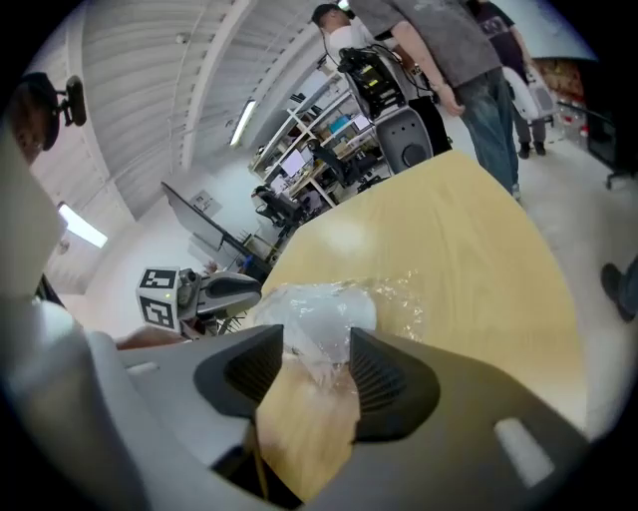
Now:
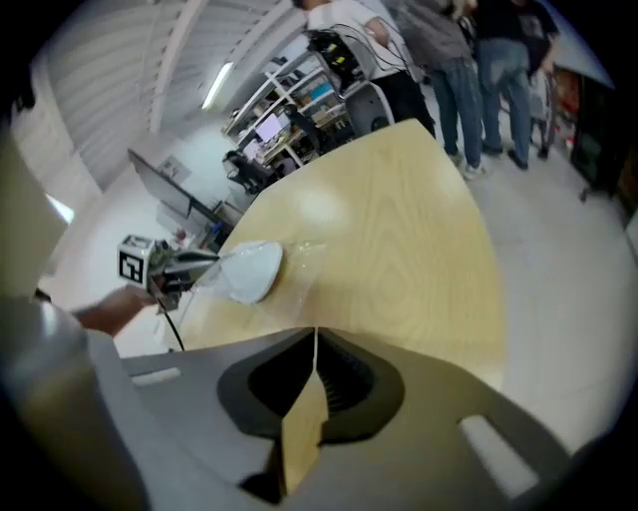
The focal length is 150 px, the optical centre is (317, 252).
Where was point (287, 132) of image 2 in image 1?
[311, 166]
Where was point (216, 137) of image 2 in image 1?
[244, 173]
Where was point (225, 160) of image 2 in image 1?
[254, 195]
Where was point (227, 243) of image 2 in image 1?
[267, 284]
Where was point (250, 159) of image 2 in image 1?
[278, 193]
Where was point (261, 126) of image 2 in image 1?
[286, 161]
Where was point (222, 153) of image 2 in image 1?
[251, 188]
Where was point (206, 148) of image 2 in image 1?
[235, 183]
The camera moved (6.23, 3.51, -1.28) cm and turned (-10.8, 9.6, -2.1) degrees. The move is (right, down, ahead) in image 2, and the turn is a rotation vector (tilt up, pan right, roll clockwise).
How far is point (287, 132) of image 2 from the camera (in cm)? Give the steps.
In image 1: (311, 166)
Lens distortion: too large to triangulate
Estimated depth ~ 209.3 cm
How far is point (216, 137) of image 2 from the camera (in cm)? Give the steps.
In image 1: (244, 173)
Lens distortion: too large to triangulate
Estimated depth ~ 270.9 cm
